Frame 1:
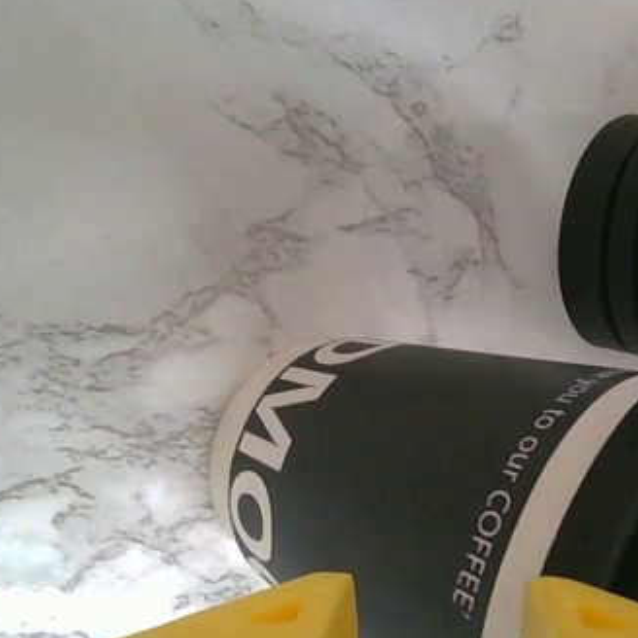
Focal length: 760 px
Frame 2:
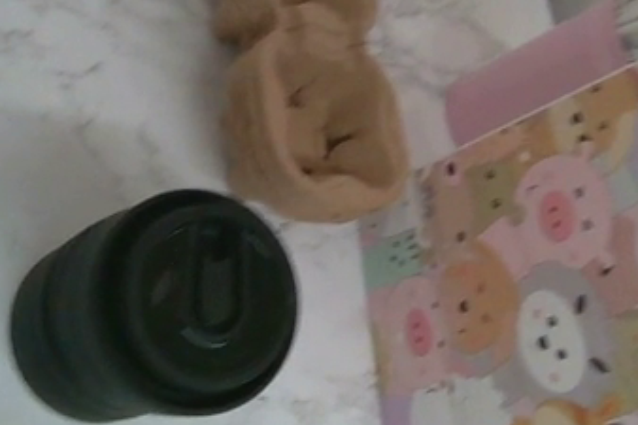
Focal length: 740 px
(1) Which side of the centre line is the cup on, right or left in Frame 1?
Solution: right
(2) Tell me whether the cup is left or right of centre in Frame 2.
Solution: left
